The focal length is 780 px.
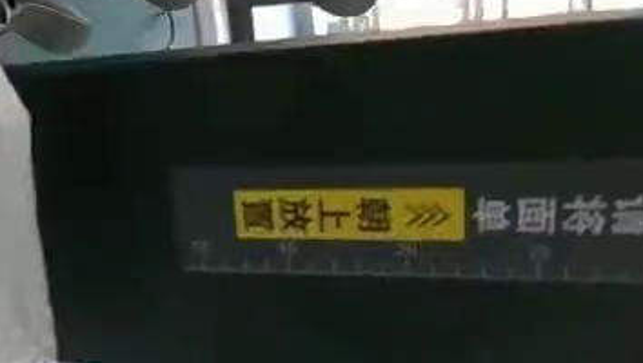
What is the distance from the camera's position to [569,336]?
0.897 ft

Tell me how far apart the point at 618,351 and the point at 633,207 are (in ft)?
0.163

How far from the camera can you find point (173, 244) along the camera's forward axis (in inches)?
11.63

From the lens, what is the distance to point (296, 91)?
268 millimetres

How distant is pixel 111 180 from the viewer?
0.293 m

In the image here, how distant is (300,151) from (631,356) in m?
0.126

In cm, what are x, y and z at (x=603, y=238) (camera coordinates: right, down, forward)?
(8.6, 1.8, 26.1)

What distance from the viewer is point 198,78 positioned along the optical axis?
0.274 metres

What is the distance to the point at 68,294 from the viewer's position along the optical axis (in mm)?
313

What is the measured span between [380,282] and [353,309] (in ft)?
0.051

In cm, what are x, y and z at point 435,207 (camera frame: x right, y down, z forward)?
(3.6, 0.9, 26.9)

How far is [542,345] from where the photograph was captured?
0.277m

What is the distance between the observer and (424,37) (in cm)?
25.5

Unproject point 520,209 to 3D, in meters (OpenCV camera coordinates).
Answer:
(0.062, 0.009, 0.264)

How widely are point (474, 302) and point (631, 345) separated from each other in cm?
4.9

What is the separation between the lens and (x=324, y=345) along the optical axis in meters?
0.295
